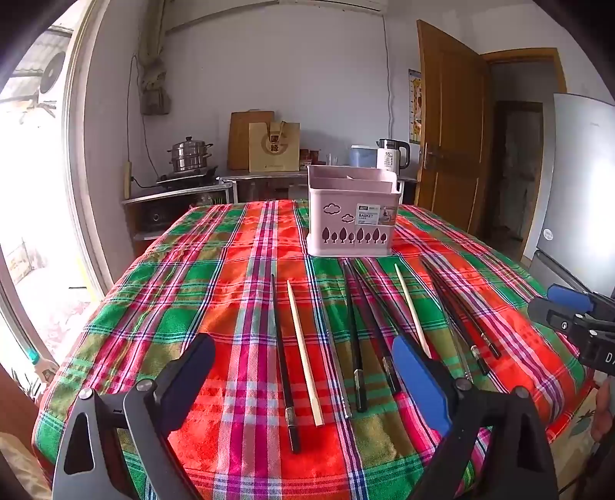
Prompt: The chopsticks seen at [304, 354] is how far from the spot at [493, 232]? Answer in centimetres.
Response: About 376.1 cm

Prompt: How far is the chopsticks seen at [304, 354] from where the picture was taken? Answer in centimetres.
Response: About 20.5 cm

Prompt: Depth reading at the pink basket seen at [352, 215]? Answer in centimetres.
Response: About 35.7 cm

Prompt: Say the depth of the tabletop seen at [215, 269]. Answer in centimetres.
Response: About 33.9 cm

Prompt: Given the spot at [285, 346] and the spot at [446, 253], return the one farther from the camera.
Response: The spot at [446, 253]

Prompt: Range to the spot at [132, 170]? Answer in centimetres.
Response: About 112.3 cm

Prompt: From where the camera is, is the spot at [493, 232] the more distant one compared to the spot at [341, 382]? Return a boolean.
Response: True

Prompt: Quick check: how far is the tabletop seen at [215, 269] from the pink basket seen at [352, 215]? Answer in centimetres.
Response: About 22.5 cm

